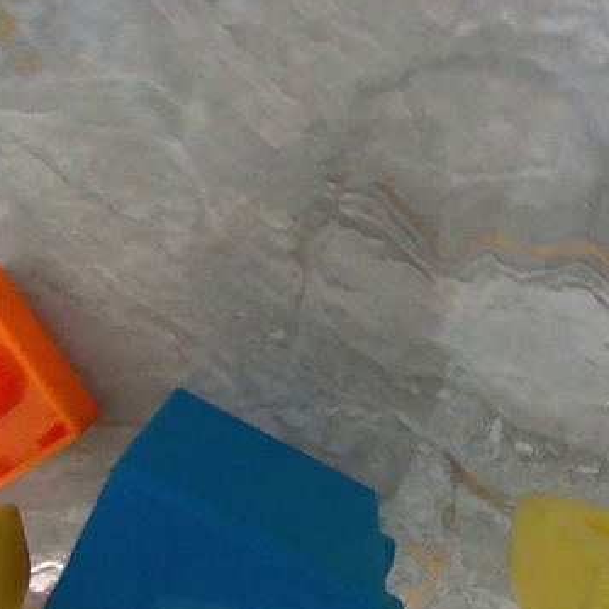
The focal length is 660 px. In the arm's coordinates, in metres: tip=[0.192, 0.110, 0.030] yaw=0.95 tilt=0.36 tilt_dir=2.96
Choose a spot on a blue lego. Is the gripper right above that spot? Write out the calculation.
Blue lego: pixel (209, 538)
Going straight down, the gripper lands at: (269, 533)
Offset right in the image ≈ -0.005 m
Offset up in the image ≈ 0.004 m
Image right, in the arm's axes = (cos(yaw), sin(yaw)) = (cos(0.95), sin(0.95)) = (0.582, 0.813)
Image up, in the arm's axes = (-sin(yaw), cos(yaw)) = (-0.813, 0.582)
Move = offset right · image right + offset up · image up = -0.005 · (0.582, 0.813) + 0.004 · (-0.813, 0.582) = (-0.006, -0.002) m
New position = tip + move = (0.192, 0.110) + (-0.006, -0.002) = (0.186, 0.108) m
Length of the move = √((-0.006)² + (-0.002)²) = 0.006 m
Lined up (within 0.02 m)? 0.006 < 0.02, so yes
